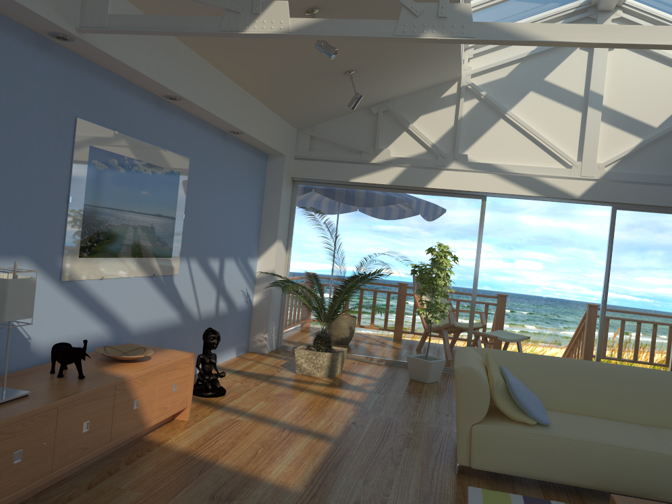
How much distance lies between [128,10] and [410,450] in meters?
3.19

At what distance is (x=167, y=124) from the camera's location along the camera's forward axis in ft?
14.5

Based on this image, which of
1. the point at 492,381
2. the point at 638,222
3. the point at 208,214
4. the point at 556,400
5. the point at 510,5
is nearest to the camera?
the point at 492,381

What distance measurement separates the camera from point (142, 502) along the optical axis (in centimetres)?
277

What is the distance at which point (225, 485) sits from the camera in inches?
120

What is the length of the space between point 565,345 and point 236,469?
10.7 meters

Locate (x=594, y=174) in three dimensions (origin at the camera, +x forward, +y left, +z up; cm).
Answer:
(622, -270, 81)

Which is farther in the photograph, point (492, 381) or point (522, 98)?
point (522, 98)

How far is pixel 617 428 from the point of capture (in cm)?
354

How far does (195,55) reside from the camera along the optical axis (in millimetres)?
4311

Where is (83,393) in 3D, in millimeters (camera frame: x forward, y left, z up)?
(2852, 1201, -670)

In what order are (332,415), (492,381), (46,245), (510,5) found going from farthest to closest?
(510,5), (332,415), (492,381), (46,245)

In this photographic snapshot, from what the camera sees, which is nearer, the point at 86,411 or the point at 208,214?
the point at 86,411

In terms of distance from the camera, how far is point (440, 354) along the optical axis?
6625 millimetres

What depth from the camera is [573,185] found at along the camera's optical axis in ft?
20.4

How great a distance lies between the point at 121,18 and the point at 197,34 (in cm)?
43

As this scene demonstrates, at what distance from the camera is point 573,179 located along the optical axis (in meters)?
6.32

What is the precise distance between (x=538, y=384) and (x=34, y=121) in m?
3.42

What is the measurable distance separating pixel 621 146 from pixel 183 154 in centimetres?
445

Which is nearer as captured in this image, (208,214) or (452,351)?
(208,214)

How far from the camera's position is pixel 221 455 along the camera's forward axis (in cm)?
346

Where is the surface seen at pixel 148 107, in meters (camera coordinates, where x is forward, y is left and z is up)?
(4.15, 1.30, 1.00)

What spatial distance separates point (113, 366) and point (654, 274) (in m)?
5.29
